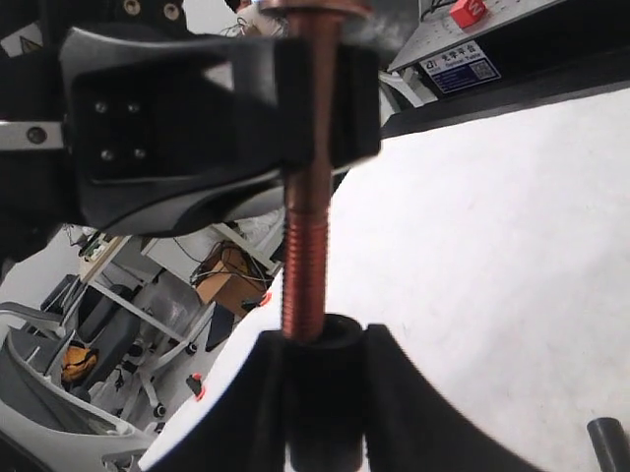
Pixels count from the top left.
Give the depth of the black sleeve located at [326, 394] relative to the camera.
9.8 cm
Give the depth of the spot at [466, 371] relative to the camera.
36.7 cm
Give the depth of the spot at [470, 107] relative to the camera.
66.5 cm
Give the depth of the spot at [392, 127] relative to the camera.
82.1 cm
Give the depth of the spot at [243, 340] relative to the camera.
67.7 cm
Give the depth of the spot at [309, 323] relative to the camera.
9.7 cm
